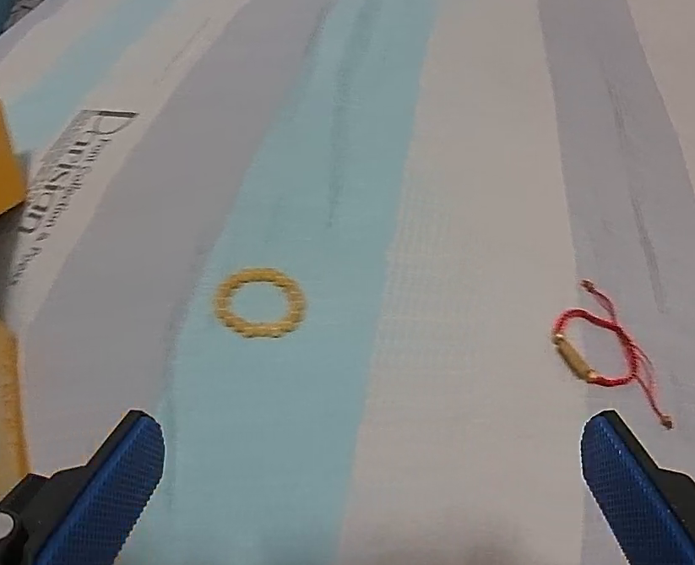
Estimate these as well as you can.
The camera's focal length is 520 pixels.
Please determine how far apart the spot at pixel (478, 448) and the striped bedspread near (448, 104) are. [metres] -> The distance is about 0.355 m.
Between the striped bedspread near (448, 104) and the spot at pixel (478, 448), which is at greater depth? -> The striped bedspread near (448, 104) is more distant.
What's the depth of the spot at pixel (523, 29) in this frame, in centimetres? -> About 58.9 cm from the camera.
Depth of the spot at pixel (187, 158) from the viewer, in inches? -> It's about 19.7 in away.
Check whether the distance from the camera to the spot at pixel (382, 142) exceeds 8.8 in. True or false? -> True
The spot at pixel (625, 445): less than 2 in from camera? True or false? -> False
